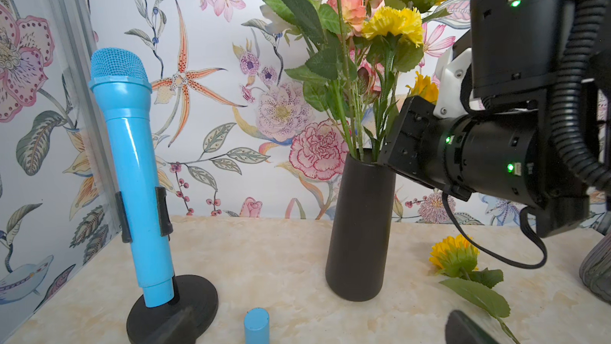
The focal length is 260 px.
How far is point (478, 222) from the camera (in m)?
0.653
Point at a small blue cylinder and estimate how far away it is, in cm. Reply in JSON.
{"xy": [257, 318], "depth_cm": 30.2}
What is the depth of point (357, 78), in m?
0.367
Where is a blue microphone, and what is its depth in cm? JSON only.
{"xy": [119, 86], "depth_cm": 23.5}
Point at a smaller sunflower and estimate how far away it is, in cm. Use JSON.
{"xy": [455, 252], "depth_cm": 44.4}
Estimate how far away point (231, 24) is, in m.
0.459
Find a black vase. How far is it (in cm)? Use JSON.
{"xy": [361, 227], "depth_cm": 35.2}
